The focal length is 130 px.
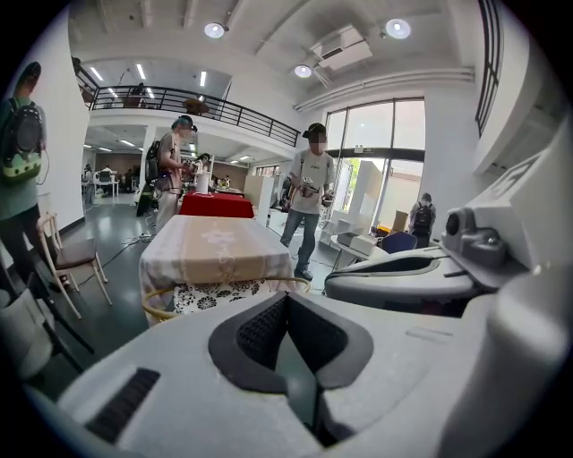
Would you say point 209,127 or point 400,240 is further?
point 209,127

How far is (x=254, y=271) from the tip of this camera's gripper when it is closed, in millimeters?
509

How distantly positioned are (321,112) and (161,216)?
597.2 cm

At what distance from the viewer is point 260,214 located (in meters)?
2.761

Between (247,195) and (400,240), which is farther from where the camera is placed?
(247,195)

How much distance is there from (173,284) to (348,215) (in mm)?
2871

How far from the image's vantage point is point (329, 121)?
4301 mm

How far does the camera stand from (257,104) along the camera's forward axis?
3661 mm

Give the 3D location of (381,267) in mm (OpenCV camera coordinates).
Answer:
(89, 39, 107)

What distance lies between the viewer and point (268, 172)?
18.363 feet

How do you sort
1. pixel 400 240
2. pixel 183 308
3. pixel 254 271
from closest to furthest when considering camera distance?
pixel 183 308 < pixel 254 271 < pixel 400 240

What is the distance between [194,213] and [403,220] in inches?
141.54

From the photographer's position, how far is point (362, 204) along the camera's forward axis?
2.473 m

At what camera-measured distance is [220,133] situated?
10.725 feet

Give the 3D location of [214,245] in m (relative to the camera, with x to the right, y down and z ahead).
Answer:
(-0.319, 0.089, 0.555)

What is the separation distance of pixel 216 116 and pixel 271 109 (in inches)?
79.82

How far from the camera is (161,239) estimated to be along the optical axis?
47.4 centimetres

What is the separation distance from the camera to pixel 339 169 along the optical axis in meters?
4.057

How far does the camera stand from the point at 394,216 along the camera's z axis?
295.8cm

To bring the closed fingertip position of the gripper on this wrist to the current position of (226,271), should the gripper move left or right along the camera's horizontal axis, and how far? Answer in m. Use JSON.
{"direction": "left", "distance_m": 0.245}

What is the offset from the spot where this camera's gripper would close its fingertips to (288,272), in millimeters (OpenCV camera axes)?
(4, 181, 540)

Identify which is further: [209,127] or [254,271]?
[209,127]

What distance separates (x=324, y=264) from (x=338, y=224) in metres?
1.058

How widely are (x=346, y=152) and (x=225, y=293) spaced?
4829mm

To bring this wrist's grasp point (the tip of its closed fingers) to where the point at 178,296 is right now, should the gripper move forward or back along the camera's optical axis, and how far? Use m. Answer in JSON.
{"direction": "forward", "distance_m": 0.285}

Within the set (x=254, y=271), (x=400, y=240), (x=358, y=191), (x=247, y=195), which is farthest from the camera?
(x=247, y=195)

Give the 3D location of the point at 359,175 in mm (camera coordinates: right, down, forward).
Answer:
(1493, -1019, 2473)
